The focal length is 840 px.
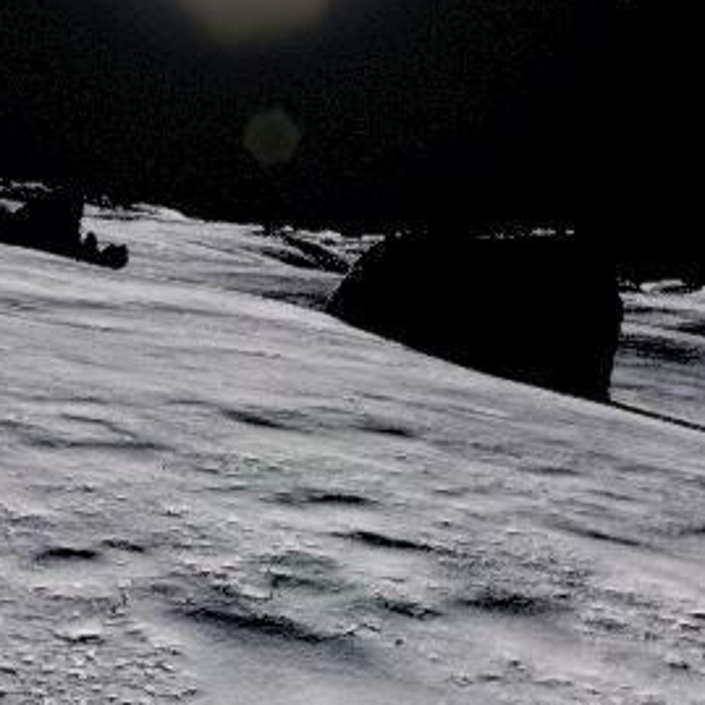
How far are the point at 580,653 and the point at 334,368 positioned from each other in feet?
39.0

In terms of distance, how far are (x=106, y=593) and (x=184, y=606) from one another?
44cm

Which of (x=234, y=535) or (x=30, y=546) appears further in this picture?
(x=234, y=535)

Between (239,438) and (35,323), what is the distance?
9.44 m

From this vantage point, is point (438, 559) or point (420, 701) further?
point (438, 559)

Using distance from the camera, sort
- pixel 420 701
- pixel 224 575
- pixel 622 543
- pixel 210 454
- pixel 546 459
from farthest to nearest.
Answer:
pixel 546 459, pixel 210 454, pixel 622 543, pixel 224 575, pixel 420 701

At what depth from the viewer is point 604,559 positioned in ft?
23.4

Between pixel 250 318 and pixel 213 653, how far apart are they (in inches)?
856

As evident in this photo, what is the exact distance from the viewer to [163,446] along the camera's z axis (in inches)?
332

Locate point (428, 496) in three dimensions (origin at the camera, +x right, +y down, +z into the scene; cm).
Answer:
(65, 127, 815)

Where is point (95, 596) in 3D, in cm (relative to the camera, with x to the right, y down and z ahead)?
(-142, 129, 471)

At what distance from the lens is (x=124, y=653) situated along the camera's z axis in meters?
4.16

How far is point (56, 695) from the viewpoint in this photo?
3.71m

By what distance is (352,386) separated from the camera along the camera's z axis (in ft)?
48.6

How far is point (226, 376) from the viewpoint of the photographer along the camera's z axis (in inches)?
543

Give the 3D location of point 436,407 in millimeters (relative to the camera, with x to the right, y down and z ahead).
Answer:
(1285, 796, 14100)

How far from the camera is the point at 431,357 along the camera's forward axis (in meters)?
24.5

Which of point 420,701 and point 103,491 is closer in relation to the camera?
point 420,701

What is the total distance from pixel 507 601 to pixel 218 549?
188 centimetres

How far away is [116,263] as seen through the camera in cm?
5441

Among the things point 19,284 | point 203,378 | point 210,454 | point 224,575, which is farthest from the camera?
point 19,284

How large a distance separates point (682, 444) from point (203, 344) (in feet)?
29.9

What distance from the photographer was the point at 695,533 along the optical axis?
869cm
